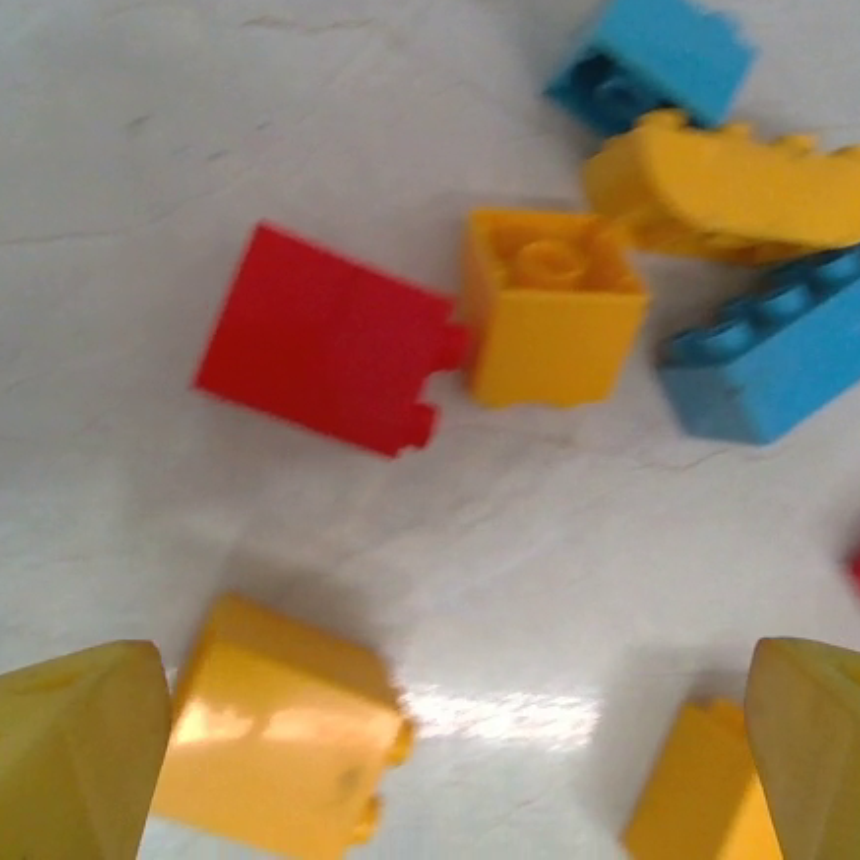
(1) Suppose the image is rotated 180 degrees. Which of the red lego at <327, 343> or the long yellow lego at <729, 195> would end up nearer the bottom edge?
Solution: the long yellow lego
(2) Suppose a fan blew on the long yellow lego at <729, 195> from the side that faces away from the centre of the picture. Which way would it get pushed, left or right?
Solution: left
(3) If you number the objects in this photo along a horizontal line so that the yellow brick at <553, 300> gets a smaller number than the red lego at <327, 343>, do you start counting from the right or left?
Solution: right
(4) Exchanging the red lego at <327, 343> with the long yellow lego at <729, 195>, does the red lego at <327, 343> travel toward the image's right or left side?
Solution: right
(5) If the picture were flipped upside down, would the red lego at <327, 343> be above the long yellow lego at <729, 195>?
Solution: yes
